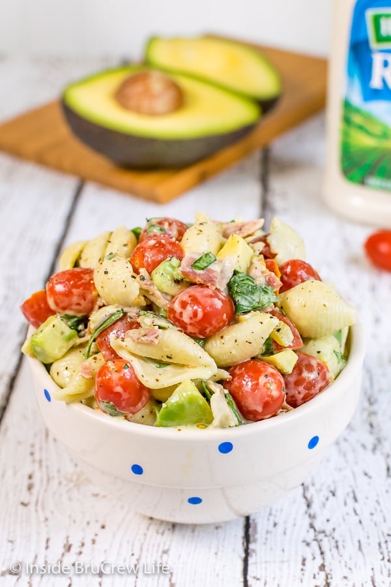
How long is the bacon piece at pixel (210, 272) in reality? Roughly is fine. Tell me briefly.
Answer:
0.02 m, roughly.
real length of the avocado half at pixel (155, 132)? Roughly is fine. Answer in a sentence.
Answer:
I'd say 0.11 m.
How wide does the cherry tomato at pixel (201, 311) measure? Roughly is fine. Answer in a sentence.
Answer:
My estimate is 0.02 m.
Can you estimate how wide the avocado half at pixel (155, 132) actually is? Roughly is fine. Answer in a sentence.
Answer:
I'd say 0.06 m.
